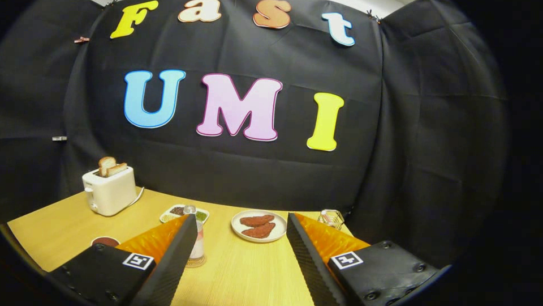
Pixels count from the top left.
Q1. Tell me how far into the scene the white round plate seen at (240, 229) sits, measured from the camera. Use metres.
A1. approx. 0.570 m

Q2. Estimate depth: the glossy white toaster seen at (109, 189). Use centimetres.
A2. approx. 42.5 cm

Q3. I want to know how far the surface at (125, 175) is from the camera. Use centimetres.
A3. approx. 51.3 cm

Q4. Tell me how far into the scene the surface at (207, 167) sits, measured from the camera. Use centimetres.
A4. approx. 76.9 cm

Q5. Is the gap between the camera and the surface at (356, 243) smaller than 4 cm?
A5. no

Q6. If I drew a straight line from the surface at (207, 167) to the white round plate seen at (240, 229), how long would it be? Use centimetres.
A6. approx. 34.9 cm

